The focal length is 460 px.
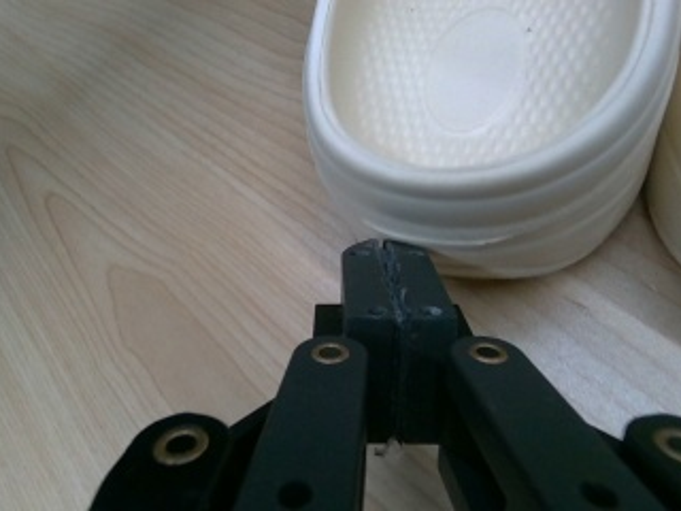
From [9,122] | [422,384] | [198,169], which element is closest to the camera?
[422,384]

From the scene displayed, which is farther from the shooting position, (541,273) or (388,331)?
(541,273)

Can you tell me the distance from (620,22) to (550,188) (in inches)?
1.59

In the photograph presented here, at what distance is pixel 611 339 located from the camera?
111 millimetres

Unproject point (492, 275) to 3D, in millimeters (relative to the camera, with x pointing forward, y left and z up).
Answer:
(118, -39, -5)

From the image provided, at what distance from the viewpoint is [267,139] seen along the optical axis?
0.17 m

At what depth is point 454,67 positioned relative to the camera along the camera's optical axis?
11.9cm

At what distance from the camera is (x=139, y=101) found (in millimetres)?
207

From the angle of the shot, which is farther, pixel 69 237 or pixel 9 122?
pixel 9 122

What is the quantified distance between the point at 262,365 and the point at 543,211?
0.09 meters

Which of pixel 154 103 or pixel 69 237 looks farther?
pixel 154 103

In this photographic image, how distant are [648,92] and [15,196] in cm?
23.3

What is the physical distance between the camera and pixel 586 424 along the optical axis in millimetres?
56

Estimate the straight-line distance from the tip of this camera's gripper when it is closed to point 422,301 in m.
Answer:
0.03

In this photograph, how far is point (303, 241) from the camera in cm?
14.9

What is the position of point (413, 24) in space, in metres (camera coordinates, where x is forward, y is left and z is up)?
(0.125, -0.020, 0.063)

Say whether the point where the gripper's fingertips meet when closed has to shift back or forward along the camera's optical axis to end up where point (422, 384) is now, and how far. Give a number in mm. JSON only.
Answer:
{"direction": "back", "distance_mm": 35}

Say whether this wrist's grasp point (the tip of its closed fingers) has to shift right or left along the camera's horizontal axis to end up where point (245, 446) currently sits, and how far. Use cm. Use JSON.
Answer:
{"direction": "left", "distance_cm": 2.3}

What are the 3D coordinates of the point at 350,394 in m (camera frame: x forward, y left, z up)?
(0.062, -0.001, -0.019)

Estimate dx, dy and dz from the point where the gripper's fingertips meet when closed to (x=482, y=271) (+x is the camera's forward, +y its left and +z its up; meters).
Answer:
(0.005, -0.026, 0.002)

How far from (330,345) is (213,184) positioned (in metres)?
0.12

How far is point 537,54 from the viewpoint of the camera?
111 mm

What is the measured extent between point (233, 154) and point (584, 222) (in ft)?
0.40

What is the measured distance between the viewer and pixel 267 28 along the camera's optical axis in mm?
205

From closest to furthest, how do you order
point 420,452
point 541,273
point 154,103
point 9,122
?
point 420,452 → point 541,273 → point 154,103 → point 9,122

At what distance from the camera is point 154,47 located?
0.22 metres
